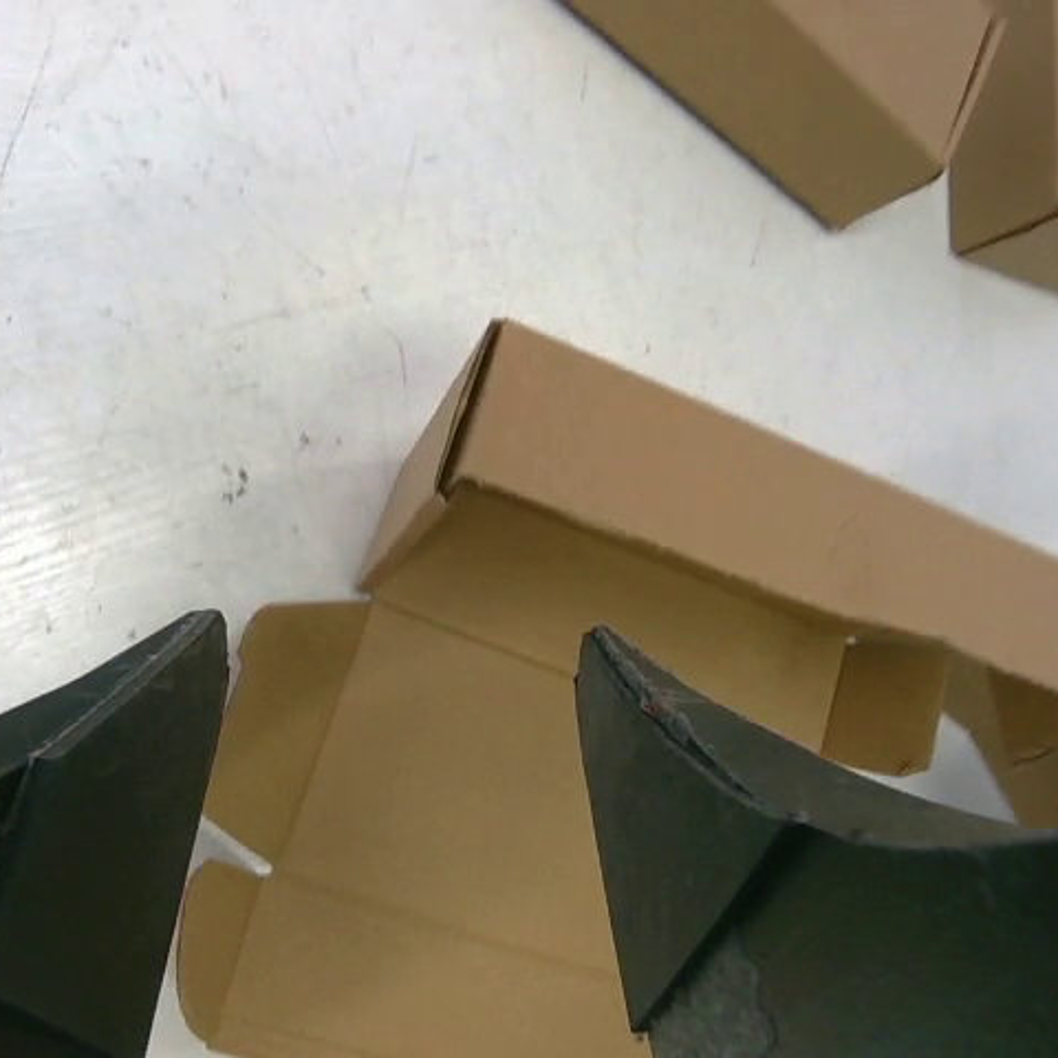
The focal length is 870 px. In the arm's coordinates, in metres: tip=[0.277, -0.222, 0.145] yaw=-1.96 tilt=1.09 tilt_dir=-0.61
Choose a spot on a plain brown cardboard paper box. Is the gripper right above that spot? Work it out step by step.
Plain brown cardboard paper box: at (400, 770)
Spot straight below the gripper: (256, 656)
Gap right in the image ~ 0.048 m
Gap up in the image ~ -0.036 m
Image right, in the arm's axes = (cos(yaw), sin(yaw)) = (cos(-1.96), sin(-1.96)) = (-0.379, -0.925)
Image up, in the arm's axes = (-sin(yaw), cos(yaw)) = (0.925, -0.379)
Move = gap right * image right + gap up * image up = 0.048 * (-0.379, -0.925) + (-0.036) * (0.925, -0.379) = (-0.051, -0.031) m
New position = tip + move = (0.277, -0.222) + (-0.051, -0.031) = (0.226, -0.253) m
Distance to move = sqrt((-0.051)**2 + (-0.031)**2) = 0.060 m
Lined up (within 0.02 m)? 0.060 >= 0.02, so no
